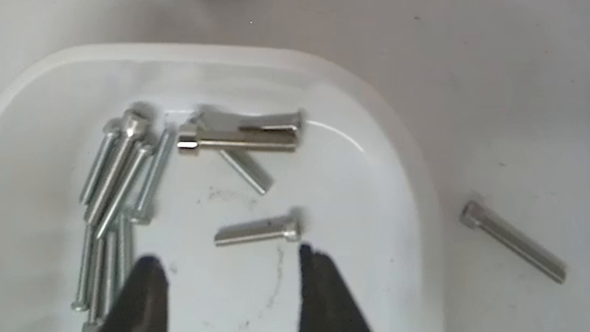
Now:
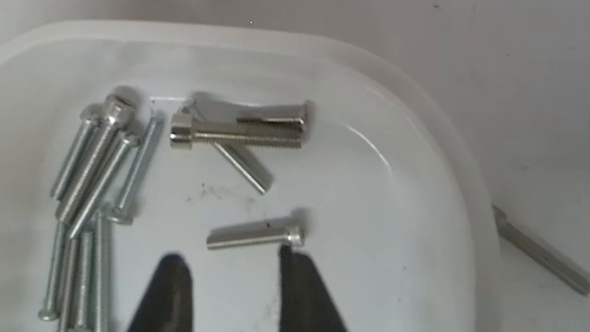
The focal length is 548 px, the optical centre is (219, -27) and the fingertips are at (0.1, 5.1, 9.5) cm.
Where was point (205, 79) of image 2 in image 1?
[211, 92]
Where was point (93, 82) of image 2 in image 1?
[113, 99]
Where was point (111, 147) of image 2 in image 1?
[130, 156]
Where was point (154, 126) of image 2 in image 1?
[166, 136]
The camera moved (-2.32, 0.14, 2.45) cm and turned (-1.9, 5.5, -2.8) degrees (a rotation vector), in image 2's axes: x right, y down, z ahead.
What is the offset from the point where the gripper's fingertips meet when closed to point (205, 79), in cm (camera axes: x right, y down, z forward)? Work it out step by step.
In image 1: (211, 92)
Lens distortion: small
With the camera's turn undone = (211, 92) rotated by (1.9, -5.5, 2.8) degrees = (153, 72)
Disparity in x = 153 − 205 = -52 px
Pixels from centre = 153 − 219 = -66 px
Depth = (focal length × move right − pixels from centre × move ahead) ÷ disparity = (548 × (-2.32) − (-66) × 2.45) ÷ (-52) = (-1271.36 − (-161.7)) ÷ (-52) = -1109.66 ÷ (-52) = 21.3 cm
Right of the camera ≈ -0.5 cm
Down from the camera ≈ 3.8 cm
Offset = (right, down, depth) − fingertips = (-0.5, 3.8, 21.3) − (0.1, 5.1, 9.5) = (-0.6, -1.3, 11.8) cm
Would the fingertips close on that exact spot? no
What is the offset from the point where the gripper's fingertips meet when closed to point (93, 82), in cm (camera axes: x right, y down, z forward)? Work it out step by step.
In image 1: (113, 99)
Lens distortion: small
With the camera's turn undone = (113, 99) rotated by (1.9, -5.5, 2.8) degrees = (52, 76)
Disparity in x = 52 − 93 = -41 px
Pixels from centre = 52 − 219 = -167 px
Depth = (focal length × move right − pixels from centre × move ahead) ÷ disparity = (548 × (-2.32) − (-167) × 2.45) ÷ (-41) = (-1271.36 − (-409.15)) ÷ (-41) = -862.21 ÷ (-41) = 21.0 cm
Right of the camera ≈ -4.8 cm
Down from the camera ≈ 3.9 cm
Offset = (right, down, depth) − fingertips = (-4.8, 3.9, 21.0) − (0.1, 5.1, 9.5) = (-4.9, -1.2, 11.5) cm
Would the fingertips close on that exact spot? no
